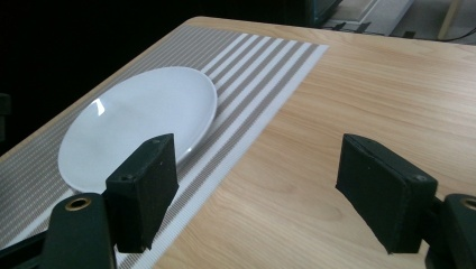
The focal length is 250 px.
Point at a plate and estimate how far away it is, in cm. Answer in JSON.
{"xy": [161, 103], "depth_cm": 33.5}
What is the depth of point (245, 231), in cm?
19.5
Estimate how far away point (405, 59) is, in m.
0.276
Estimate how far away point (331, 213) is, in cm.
18.8
